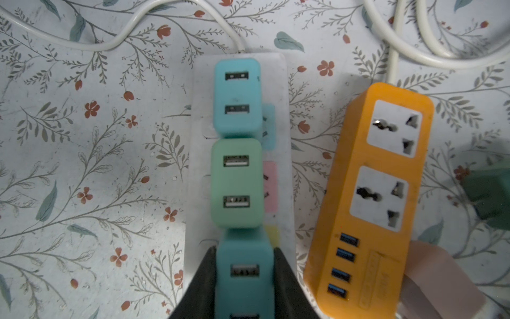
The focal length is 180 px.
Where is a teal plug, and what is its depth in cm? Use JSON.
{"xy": [244, 276], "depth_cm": 7.8}
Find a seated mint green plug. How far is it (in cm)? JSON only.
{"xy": [236, 182], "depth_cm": 8.6}
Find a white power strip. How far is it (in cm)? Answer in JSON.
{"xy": [197, 137], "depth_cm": 13.8}
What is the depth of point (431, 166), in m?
0.155
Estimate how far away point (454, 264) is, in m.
0.119
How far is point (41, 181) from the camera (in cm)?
17.1
